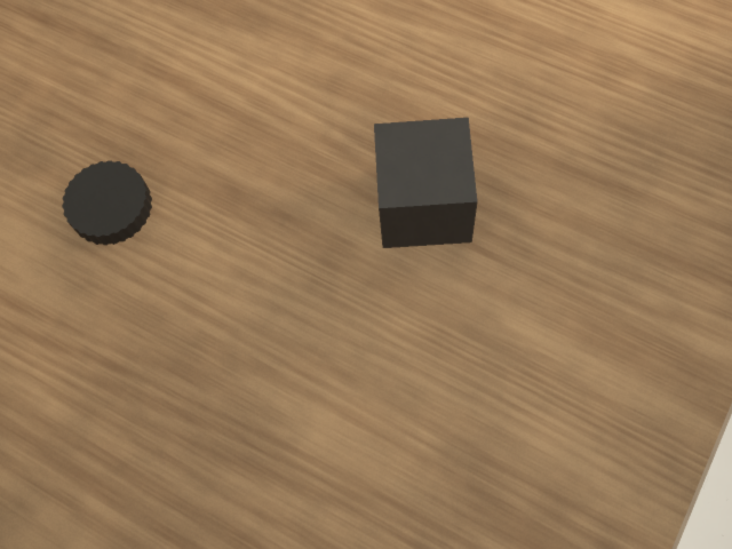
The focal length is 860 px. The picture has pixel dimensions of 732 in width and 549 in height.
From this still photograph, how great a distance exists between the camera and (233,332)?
0.469m

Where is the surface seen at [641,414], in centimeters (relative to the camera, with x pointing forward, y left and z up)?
(43.9, -14.1, -7.2)

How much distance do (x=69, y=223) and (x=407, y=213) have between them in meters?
0.196

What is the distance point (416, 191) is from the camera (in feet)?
1.440

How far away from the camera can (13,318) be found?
0.480 metres

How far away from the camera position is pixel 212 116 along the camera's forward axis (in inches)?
20.60

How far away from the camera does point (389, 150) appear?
17.67 inches

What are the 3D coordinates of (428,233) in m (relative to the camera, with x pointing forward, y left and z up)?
(0.468, -0.034, 0.022)

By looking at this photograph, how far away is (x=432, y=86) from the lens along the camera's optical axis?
20.55 inches

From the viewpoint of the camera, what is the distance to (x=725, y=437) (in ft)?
1.389

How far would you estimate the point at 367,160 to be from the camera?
50.5 centimetres

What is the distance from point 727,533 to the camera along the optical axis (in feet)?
1.333

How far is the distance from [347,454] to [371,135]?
0.190m

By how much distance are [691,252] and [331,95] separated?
0.229 meters

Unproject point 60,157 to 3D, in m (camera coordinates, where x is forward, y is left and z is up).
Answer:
(0.518, 0.186, 0.071)

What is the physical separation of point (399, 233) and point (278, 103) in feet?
0.406

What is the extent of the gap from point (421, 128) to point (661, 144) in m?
0.150
